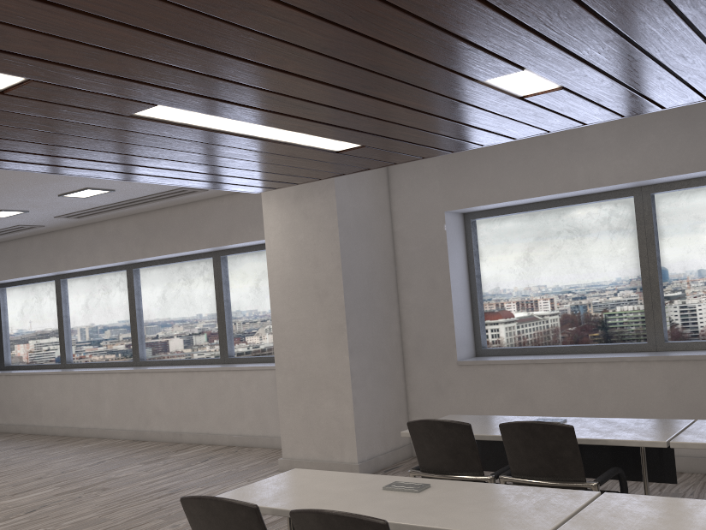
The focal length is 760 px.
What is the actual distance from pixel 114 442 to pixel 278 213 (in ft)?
15.0

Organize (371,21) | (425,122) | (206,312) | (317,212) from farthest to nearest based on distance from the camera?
(206,312) → (317,212) → (425,122) → (371,21)

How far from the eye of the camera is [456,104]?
3.66 m

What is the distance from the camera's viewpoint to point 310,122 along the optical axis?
3.77 m

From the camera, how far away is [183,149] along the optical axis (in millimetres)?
4178

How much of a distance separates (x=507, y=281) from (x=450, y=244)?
2.16ft

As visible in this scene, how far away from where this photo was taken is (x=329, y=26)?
2.51 m

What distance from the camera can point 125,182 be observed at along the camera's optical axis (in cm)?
766

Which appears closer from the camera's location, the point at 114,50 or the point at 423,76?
the point at 114,50

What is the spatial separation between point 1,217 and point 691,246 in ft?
25.0

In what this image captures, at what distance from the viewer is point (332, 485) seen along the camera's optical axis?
10.7ft

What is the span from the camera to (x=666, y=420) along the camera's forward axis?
4.00m

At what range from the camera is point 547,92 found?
11.7 feet

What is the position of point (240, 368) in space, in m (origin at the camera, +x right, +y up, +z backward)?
(-1.30, -1.20, -8.83)

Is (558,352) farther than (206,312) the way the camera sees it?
No

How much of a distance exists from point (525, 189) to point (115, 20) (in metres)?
4.91

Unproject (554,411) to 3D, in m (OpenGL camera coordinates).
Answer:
(1.76, -1.28, -6.54)

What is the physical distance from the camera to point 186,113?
11.4ft

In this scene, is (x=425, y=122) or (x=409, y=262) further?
(x=409, y=262)

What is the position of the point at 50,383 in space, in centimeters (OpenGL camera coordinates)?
(-438, -172, -1119)

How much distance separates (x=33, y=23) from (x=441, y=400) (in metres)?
5.61

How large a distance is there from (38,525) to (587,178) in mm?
5295

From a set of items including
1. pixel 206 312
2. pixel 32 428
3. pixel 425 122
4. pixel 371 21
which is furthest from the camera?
pixel 32 428
